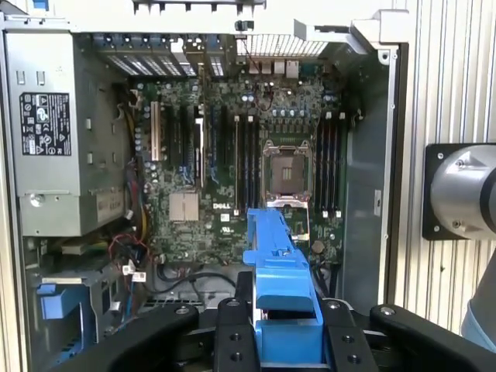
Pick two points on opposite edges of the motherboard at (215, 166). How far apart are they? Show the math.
Physical size ≈ 31.1 cm
Endpoints: (141, 168), (343, 163)
Size in pixels = √((343 − 141)² + (168 − 163)²) = 202 px
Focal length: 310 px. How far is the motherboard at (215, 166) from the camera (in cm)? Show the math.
Distance from the camera = focal length × physical size / size in pixels = 310 × 31.1 / 202 = 47.7 cm
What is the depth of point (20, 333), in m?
0.341
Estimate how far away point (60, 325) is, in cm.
40.3
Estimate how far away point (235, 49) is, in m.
0.361
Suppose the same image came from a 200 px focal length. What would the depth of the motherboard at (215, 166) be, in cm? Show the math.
Distance from the camera = focal length × physical size / size in pixels = 200 × 31.1 / 202 = 30.8 cm
